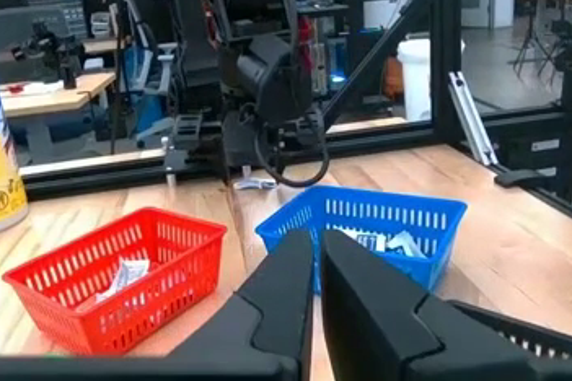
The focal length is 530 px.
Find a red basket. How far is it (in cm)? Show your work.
Position in the image: (57, 282)
Edge pixels: (38, 325), (222, 238)
Span in pixels = √((222 − 38)² + (325 − 238)²) = 204 px
Actual span ≈ 15.5 cm
Distance = focal length × actual span ÷ span in pixels = 530 × 15.5 ÷ 204 = 40.3 cm
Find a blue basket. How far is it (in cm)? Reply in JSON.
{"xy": [328, 207], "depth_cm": 51.8}
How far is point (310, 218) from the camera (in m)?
0.517
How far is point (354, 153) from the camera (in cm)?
77.8
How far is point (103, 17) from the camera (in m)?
3.939
